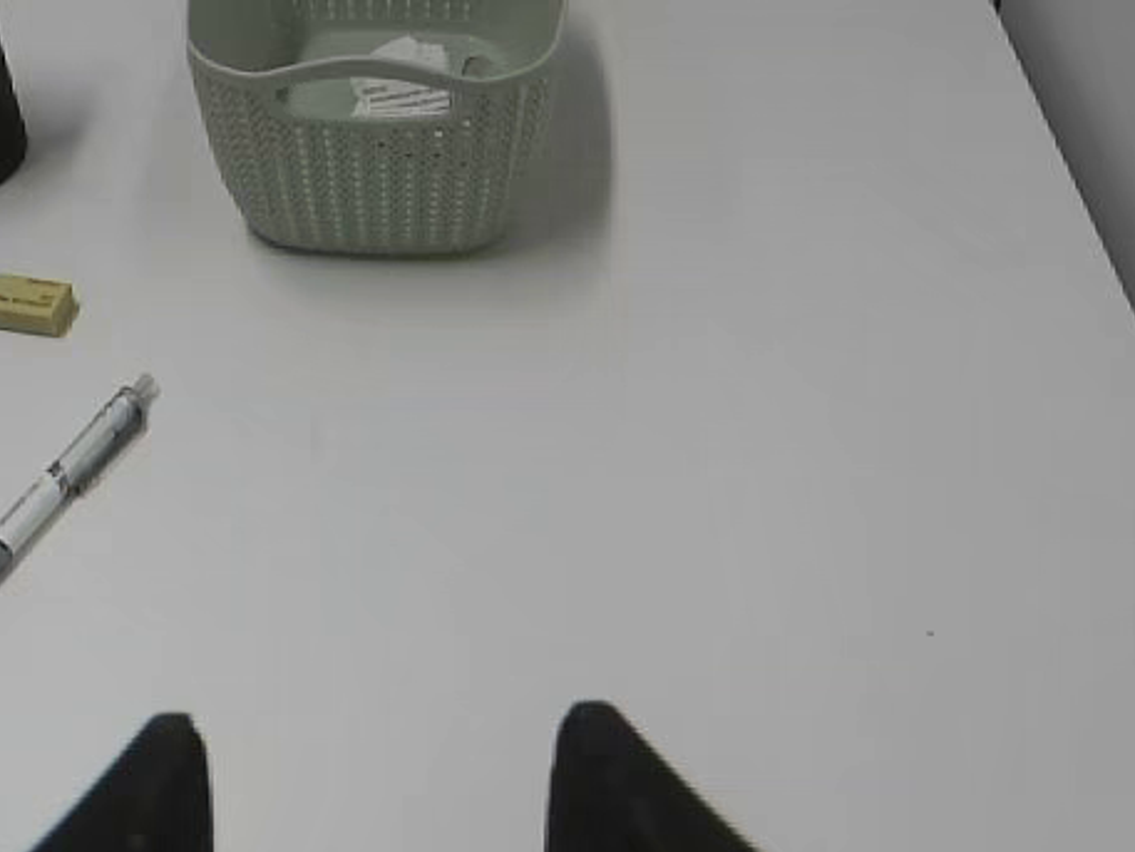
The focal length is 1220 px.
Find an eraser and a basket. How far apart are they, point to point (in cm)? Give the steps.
Eraser: at (18, 304), depth ≈ 49.5 cm
Basket: at (326, 180), depth ≈ 48.8 cm
Gap in the image plane ≈ 13.4 cm
Depth gap = 49.5 - 48.8 = 0.7 cm
Total distance = √(gap in the image plane² + depth gap²) = √(13.4² + 0.7²) = 13.4 cm
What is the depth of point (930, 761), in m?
0.379
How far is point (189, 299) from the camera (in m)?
0.512
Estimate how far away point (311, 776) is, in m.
0.378
